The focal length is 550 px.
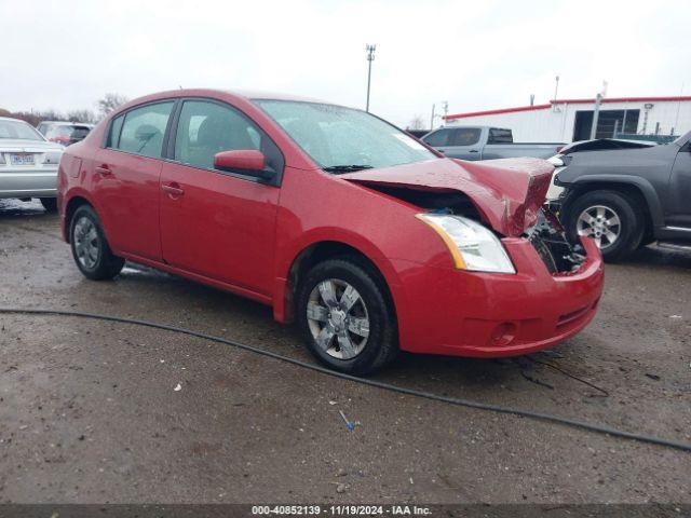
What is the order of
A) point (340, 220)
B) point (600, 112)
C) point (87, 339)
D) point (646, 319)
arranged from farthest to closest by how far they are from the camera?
point (600, 112), point (646, 319), point (87, 339), point (340, 220)

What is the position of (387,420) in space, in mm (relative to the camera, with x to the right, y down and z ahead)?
(206, 800, 2740)

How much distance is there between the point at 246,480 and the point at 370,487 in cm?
51

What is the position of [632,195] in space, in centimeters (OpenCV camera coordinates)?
(321, -71, 620)

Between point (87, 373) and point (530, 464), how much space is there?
7.85 ft

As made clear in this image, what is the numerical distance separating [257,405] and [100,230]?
266 centimetres

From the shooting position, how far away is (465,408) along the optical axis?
2.87 metres

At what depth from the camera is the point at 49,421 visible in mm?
2641

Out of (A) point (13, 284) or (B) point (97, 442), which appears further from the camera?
(A) point (13, 284)

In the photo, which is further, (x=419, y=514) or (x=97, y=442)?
(x=97, y=442)

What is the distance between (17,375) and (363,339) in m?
1.95

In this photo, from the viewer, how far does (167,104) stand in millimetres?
4246

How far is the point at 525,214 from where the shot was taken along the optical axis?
10.5 ft

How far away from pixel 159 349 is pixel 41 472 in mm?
1268

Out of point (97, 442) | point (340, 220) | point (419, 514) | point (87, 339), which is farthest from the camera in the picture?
point (87, 339)

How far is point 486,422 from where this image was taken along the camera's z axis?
2.74 meters

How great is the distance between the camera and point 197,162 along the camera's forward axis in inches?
152

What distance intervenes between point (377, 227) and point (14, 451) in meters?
1.96

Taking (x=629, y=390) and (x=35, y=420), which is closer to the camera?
(x=35, y=420)

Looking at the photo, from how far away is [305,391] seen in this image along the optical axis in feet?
9.87

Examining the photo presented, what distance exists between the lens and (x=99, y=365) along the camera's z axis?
10.6 ft

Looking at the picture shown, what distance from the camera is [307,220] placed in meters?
3.17

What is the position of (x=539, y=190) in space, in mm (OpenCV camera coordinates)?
(1234, -436, 3520)
